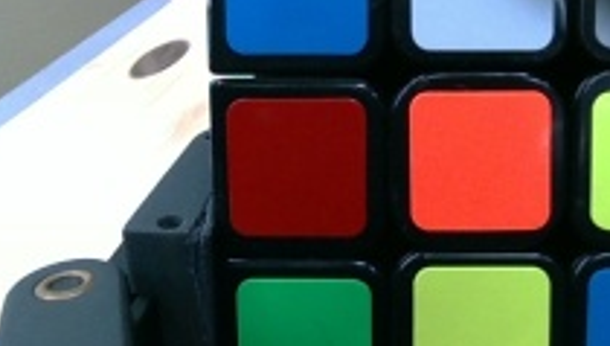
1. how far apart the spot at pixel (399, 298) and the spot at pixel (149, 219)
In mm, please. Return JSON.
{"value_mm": 32}
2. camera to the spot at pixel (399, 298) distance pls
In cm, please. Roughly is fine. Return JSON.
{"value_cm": 7}
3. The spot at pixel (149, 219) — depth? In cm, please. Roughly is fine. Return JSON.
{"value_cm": 8}
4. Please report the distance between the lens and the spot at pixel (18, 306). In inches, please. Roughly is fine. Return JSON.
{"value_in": 3}
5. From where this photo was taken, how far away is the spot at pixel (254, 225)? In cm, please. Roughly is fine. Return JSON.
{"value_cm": 8}
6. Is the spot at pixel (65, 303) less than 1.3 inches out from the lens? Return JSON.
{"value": false}
